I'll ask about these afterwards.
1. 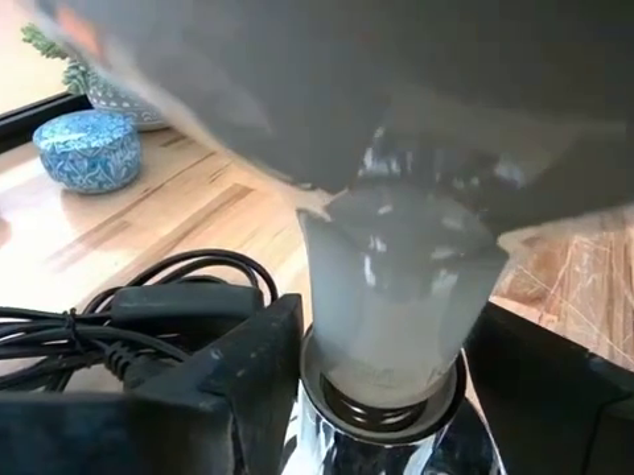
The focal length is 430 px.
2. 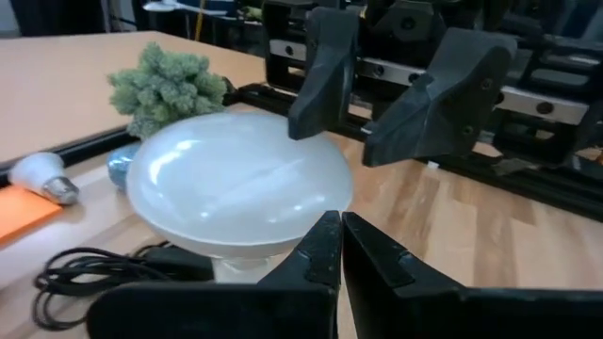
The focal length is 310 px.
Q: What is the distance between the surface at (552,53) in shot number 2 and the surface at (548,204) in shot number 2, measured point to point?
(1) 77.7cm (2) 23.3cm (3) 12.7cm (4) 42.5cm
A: (4)
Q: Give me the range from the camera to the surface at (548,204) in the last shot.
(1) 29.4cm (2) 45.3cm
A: (2)
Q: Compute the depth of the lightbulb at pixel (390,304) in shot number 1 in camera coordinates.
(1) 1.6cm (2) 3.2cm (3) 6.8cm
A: (3)
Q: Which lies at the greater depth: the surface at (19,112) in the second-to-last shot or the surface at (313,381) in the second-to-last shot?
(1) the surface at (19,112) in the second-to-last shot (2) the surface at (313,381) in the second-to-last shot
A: (1)
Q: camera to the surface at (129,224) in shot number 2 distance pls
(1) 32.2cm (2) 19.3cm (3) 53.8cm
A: (1)
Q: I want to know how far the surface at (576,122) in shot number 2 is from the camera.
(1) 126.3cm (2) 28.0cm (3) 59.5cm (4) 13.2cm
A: (4)
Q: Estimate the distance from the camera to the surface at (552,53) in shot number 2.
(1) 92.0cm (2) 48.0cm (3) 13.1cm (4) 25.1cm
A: (3)
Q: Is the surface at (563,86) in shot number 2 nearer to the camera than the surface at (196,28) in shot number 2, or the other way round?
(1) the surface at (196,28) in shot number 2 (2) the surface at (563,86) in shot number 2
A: (2)
